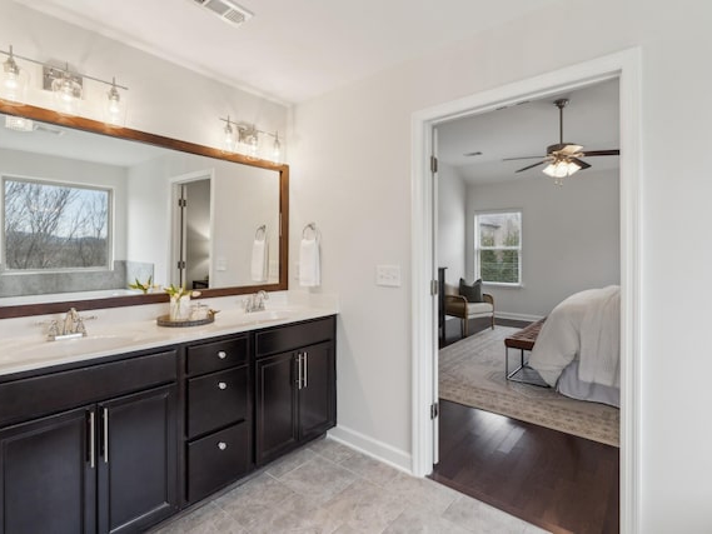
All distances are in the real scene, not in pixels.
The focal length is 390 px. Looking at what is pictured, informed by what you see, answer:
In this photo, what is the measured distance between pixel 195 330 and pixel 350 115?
1.67m

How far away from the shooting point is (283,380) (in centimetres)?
229

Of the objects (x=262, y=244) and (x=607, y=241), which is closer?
(x=262, y=244)

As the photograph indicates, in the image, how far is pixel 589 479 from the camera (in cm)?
222

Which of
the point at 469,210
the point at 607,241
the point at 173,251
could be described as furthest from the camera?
the point at 469,210

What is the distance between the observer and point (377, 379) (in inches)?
97.6

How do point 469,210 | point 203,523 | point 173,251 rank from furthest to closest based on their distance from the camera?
point 469,210, point 173,251, point 203,523

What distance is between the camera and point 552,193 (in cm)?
652

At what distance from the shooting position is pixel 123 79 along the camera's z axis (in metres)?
2.03

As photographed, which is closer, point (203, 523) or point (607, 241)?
point (203, 523)

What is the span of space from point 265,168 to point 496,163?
173 inches

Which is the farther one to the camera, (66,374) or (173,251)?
(173,251)

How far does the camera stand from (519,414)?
303 cm

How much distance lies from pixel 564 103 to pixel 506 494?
10.4 feet

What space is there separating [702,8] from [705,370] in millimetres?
1351

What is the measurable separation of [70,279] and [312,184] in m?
1.58

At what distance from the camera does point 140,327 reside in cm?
203

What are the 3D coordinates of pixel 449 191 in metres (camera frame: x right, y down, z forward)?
(1.58, -1.28, 6.59)

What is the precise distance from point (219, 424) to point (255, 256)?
1.18 m

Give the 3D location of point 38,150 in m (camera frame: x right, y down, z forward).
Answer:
(-1.52, -0.56, 1.79)

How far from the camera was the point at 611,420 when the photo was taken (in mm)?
2893

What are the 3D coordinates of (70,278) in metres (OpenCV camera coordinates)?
(-1.45, 0.06, 1.90)

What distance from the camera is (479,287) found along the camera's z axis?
6238 millimetres
